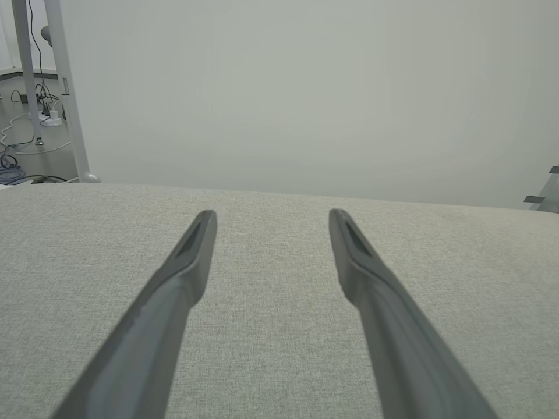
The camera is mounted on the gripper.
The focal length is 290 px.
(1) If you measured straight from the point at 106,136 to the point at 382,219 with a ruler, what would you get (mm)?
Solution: 588 millimeters.
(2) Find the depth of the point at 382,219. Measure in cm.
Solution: 41.1 centimeters.
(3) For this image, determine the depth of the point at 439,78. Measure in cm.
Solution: 59.2 centimeters.
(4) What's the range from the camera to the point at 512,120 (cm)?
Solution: 66.2 centimeters.
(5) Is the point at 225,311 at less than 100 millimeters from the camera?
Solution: No.
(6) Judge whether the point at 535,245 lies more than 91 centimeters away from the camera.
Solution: No.
